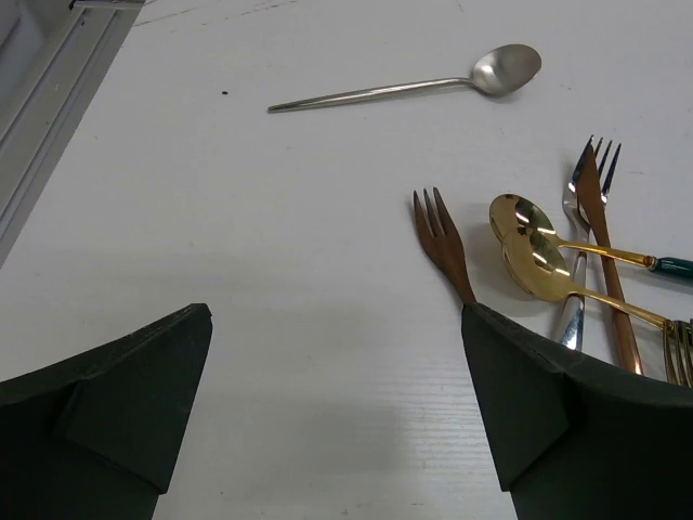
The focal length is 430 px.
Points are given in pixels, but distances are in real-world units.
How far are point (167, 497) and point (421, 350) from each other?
13.2cm

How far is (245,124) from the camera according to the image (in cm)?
29.4

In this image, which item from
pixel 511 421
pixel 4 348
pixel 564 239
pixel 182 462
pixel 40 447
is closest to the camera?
pixel 40 447

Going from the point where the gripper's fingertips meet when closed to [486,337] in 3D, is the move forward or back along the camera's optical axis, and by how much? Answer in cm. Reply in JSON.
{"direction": "back", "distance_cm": 2.5}

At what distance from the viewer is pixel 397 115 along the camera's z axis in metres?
0.30

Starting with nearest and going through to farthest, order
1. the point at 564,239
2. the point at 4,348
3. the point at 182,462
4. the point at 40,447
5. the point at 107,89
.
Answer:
the point at 40,447
the point at 182,462
the point at 4,348
the point at 564,239
the point at 107,89

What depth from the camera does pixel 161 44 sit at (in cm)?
33.9

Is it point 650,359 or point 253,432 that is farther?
point 650,359

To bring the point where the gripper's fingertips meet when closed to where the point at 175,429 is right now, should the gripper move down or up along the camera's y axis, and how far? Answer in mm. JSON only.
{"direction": "down", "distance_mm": 31}

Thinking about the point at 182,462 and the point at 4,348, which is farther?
the point at 4,348

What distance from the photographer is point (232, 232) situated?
24.7 cm

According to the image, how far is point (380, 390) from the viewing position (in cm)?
20.4

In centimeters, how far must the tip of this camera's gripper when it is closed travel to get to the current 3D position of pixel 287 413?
7.4

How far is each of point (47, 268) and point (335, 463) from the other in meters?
0.19

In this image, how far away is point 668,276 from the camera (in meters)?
0.24

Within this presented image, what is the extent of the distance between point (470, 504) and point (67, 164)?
0.30 m

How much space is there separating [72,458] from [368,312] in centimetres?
16.0

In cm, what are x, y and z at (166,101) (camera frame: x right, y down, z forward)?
(-13.2, -11.9, 30.4)

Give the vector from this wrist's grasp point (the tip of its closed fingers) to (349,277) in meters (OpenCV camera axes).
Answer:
(0.006, -0.010, 0.085)

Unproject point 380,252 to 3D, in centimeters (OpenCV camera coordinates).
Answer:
(1.8, -0.8, 24.4)

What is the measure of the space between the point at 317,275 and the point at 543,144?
18.8cm

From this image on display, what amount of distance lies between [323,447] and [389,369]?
4.8 centimetres

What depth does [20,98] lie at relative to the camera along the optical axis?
319mm

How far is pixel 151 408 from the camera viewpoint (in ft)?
0.35

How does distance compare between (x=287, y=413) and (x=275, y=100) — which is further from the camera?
(x=275, y=100)

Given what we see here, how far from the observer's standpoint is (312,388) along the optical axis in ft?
0.67

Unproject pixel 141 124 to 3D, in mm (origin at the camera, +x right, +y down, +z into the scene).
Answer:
(-144, -98, 291)
